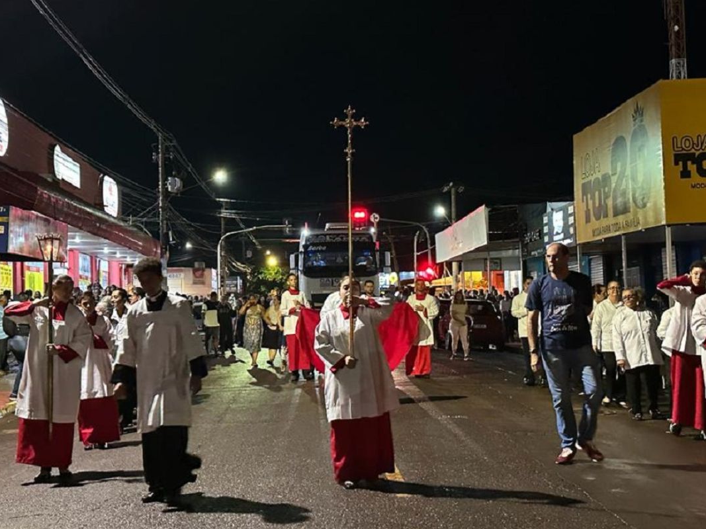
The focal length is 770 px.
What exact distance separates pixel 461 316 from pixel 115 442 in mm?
10629

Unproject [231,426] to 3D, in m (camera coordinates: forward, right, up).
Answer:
(9.67, -1.52, -2.03)

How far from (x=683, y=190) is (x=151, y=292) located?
30.2 ft

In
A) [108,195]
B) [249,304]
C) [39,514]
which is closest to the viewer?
[39,514]

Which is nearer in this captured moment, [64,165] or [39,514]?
[39,514]

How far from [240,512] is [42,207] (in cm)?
1554

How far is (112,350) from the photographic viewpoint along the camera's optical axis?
9046 millimetres

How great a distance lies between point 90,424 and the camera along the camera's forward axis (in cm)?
837

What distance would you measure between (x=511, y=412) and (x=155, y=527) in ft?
19.8

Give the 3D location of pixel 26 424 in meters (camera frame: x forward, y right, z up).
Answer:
(6.94, -2.94, -1.45)

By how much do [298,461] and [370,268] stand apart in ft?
55.4

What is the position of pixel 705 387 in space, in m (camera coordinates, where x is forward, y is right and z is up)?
(7.67, 3.51, -1.22)

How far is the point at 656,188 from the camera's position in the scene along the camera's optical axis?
12299 millimetres

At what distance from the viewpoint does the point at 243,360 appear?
808 inches

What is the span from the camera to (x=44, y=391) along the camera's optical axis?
23.0 ft

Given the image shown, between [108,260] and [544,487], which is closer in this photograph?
[544,487]

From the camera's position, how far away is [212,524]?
17.8 feet

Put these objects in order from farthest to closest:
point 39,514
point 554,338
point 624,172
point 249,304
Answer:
point 249,304 → point 624,172 → point 554,338 → point 39,514

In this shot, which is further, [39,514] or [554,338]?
[554,338]

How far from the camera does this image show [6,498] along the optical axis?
6.38 meters

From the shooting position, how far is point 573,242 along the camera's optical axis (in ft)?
68.9

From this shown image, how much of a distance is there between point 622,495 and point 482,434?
2.82 m

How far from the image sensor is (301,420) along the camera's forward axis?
32.8 feet
